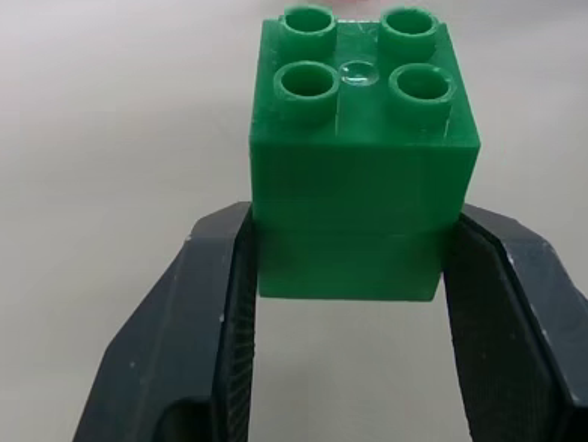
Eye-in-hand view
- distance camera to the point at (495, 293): 7.5 centimetres
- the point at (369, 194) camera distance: 8.8 centimetres
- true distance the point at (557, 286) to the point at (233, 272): 4.0 centimetres
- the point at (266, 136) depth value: 8.3 centimetres
